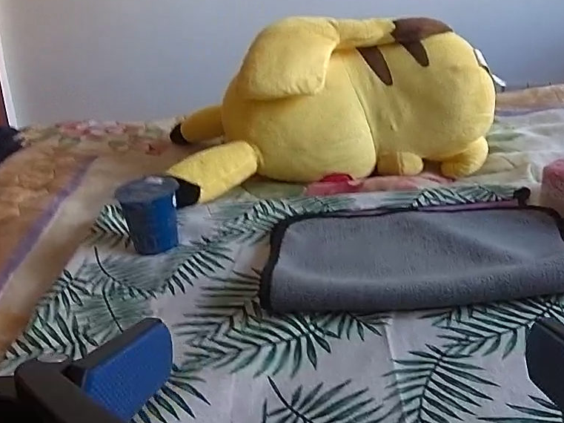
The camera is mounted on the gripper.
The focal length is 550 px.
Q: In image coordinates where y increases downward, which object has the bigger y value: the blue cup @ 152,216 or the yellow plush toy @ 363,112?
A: The blue cup.
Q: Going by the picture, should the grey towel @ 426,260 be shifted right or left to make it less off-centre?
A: Left.
